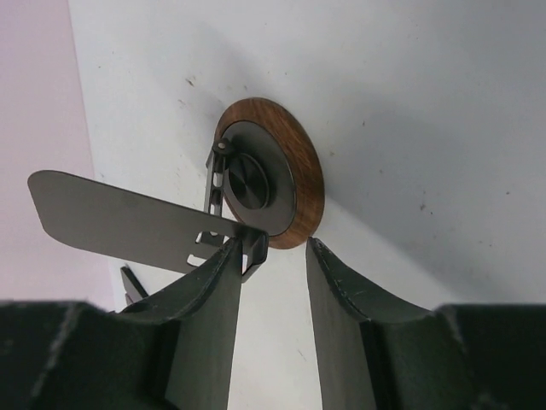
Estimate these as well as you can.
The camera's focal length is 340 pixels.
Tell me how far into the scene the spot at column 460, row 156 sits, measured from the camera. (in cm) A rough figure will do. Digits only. 12
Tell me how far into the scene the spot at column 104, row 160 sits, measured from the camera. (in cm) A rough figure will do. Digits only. 45
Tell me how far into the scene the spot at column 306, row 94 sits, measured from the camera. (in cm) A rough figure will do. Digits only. 16
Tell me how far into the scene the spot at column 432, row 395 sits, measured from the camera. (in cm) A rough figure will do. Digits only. 4
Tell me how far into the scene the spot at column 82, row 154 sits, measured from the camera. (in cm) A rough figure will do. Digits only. 48
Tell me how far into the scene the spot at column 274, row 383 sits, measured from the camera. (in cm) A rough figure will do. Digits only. 29
